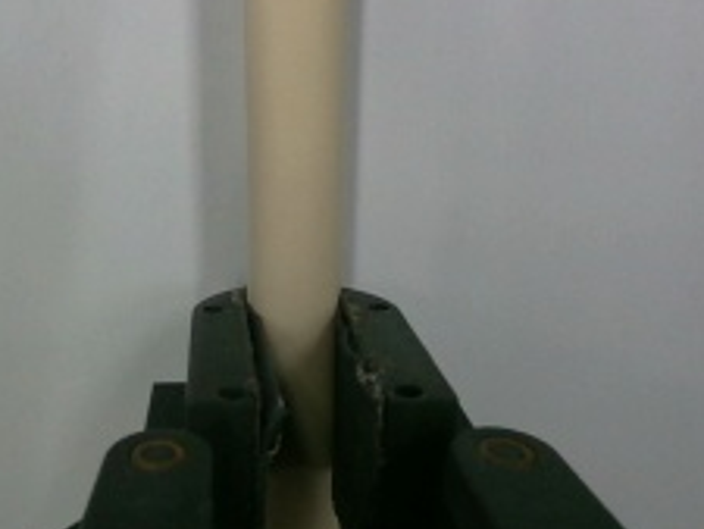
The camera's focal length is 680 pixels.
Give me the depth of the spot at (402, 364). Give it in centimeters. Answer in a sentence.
In camera coordinates, the spot at (402, 364) has a depth of 8.5 cm.
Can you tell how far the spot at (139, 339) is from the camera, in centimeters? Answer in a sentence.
The spot at (139, 339) lies at roughly 11.7 cm from the camera.
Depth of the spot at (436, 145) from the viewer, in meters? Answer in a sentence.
The camera is separated from the spot at (436, 145) by 0.126 m.
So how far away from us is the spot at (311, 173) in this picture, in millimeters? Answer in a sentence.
Measured from the camera, the spot at (311, 173) is 94 mm away.
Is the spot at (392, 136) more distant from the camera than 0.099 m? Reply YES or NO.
YES
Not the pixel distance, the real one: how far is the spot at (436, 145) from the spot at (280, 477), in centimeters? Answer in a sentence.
The direct distance between the spot at (436, 145) and the spot at (280, 477) works out to 6.4 cm.
